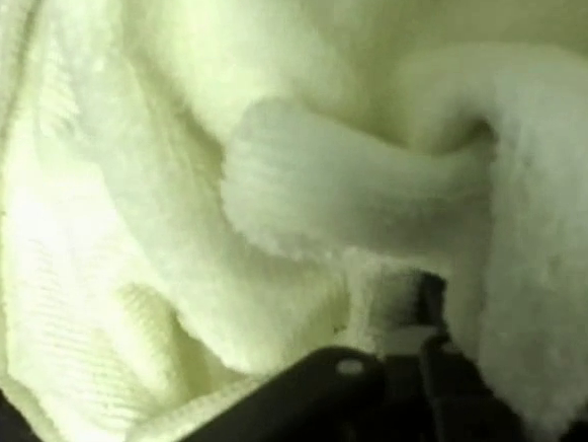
Operator: Tell me the distance between the camera and pixel (224, 324). Tell me briefly.
Robot: Close to 13.7 cm.
Operator: Looking at this photo, would you say pixel (407, 182) is nearer to the camera than pixel (132, 202)? Answer yes or no.
Robot: Yes
Operator: Is pixel (552, 339) located more distant from the camera compared to pixel (97, 98)? Answer yes or no.
Robot: No
Operator: Can you tell how far pixel (314, 138) is from the camera? Tell me briefly.
Robot: Depth: 11.1 cm.
Operator: distance camera pixel (146, 22)
Answer in a sentence.
Robot: The depth is 12.1 cm.
Operator: In three-dimensional space, how far apart are pixel (314, 138) and pixel (132, 202)? Tell me briefly.
Robot: About 3.7 cm.
